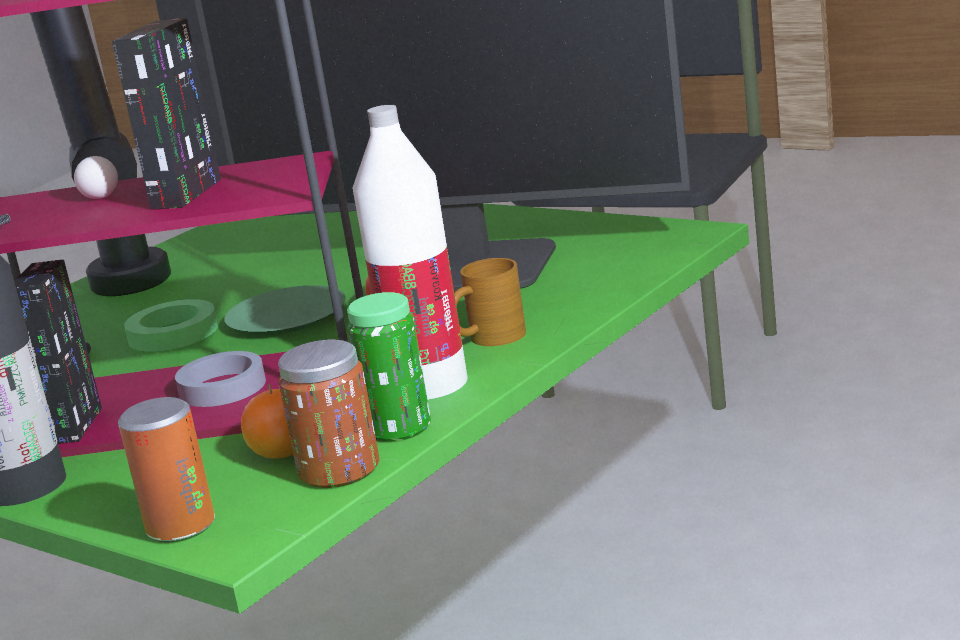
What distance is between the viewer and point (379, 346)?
149.4 cm

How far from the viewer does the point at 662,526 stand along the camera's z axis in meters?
2.647

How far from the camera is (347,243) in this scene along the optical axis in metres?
1.737

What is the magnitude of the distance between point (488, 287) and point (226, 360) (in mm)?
314

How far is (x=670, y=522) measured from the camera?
265.6cm

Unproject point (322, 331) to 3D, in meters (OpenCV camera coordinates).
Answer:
(-0.194, 0.014, 1.863)

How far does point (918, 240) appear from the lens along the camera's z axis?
378.6 centimetres

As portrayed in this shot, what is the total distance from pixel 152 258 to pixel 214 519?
0.778 meters

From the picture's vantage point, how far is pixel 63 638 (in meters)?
2.583

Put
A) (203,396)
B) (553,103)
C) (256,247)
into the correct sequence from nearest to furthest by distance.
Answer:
(203,396) → (553,103) → (256,247)

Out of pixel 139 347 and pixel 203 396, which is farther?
pixel 139 347

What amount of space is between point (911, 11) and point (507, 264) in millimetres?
3130

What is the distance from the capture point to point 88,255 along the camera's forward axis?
15.436ft

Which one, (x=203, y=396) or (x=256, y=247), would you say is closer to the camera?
(x=203, y=396)

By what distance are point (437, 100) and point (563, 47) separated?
179mm

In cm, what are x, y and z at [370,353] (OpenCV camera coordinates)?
(-10.9, 3.3, 149.9)

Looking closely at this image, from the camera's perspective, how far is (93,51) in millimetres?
2033
